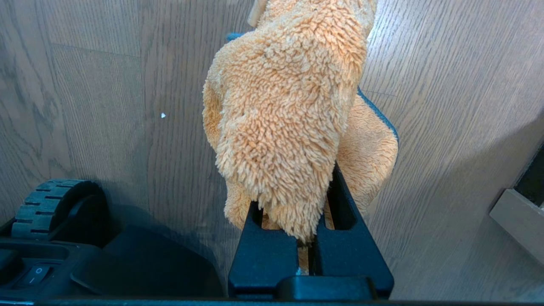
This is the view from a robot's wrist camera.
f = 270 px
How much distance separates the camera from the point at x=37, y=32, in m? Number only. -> 0.386
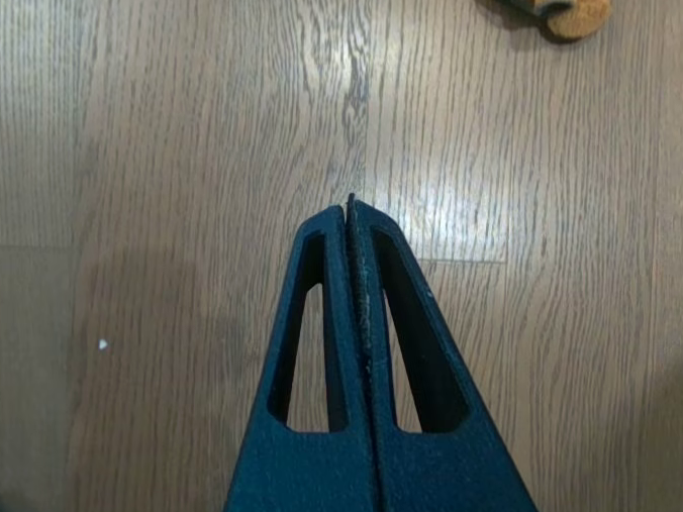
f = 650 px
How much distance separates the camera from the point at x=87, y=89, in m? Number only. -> 0.554
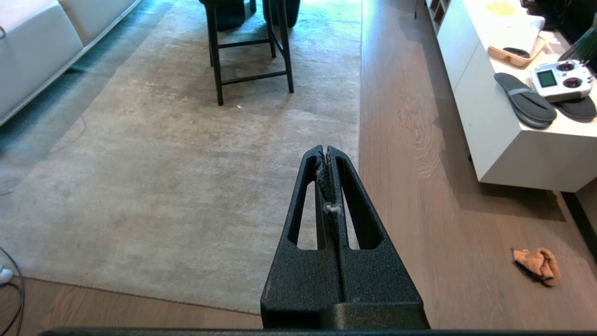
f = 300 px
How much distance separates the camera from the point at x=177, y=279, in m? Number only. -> 1.065
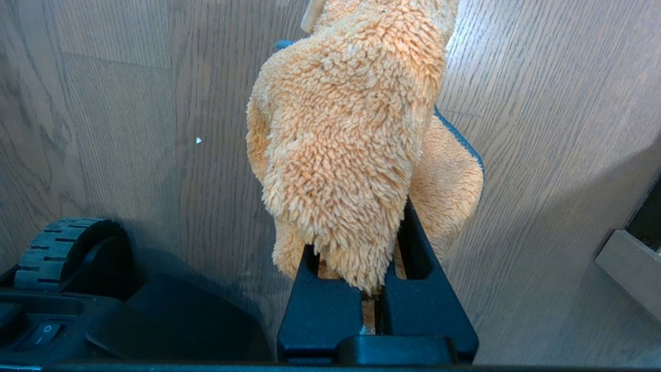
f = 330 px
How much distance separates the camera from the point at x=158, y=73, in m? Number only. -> 0.399
